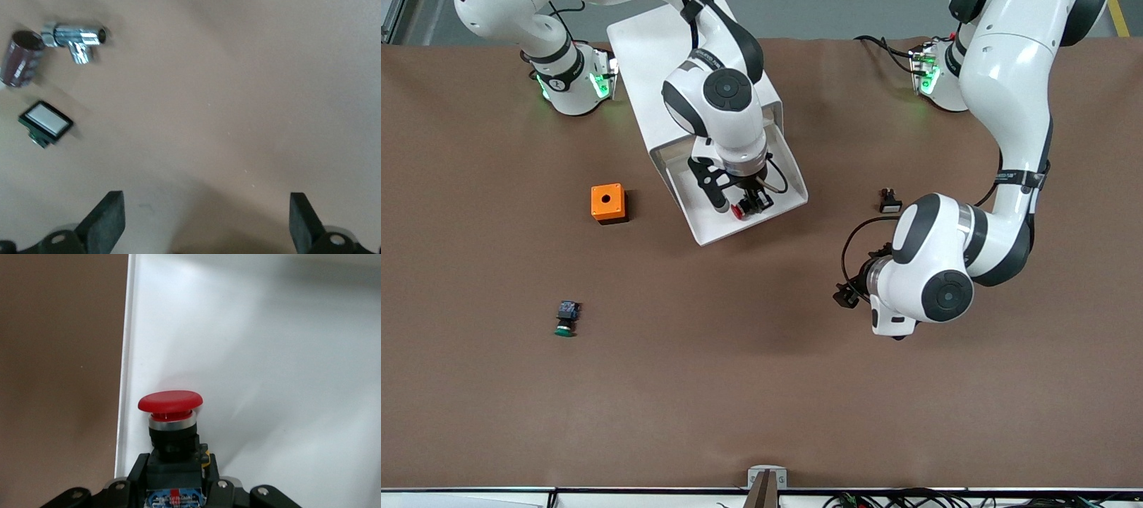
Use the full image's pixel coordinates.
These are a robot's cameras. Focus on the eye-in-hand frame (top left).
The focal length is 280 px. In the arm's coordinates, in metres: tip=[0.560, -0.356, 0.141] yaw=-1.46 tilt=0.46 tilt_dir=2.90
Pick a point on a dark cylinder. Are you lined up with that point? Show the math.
Dark cylinder: at (22, 58)
Going straight down, the gripper lands at: (237, 91)
Error right in the picture ≈ -0.218 m
Error up in the picture ≈ 0.036 m
Picture right, in the arm's axes = (cos(yaw), sin(yaw)) = (cos(-1.46), sin(-1.46)) = (0.111, -0.994)
Picture up, in the arm's axes = (-sin(yaw), cos(yaw)) = (0.994, 0.111)
Move = error right × picture right + error up × picture up = -0.218 × (0.111, -0.994) + 0.036 × (0.994, 0.111) = (0.012, 0.221) m
Target = tip + move = (0.560, -0.356) + (0.012, 0.221) = (0.572, -0.135) m
Distance to move = √(0.012² + 0.221²) = 0.221 m
Lined up (within 0.02 m)? 0.221 ≥ 0.02, so no
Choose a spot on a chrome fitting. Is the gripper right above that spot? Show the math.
Chrome fitting: at (74, 40)
Going straight down, the gripper lands at: (237, 91)
Error right in the picture ≈ -0.157 m
Error up in the picture ≈ 0.056 m
Picture right, in the arm's axes = (cos(yaw), sin(yaw)) = (cos(-1.46), sin(-1.46)) = (0.111, -0.994)
Picture up, in the arm's axes = (-sin(yaw), cos(yaw)) = (0.994, 0.111)
Move = error right × picture right + error up × picture up = -0.157 × (0.111, -0.994) + 0.056 × (0.994, 0.111) = (0.038, 0.162) m
Target = tip + move = (0.560, -0.356) + (0.038, 0.162) = (0.598, -0.194) m
Distance to move = √(0.038² + 0.162²) = 0.166 m
Lined up (within 0.02 m)? 0.166 ≥ 0.02, so no
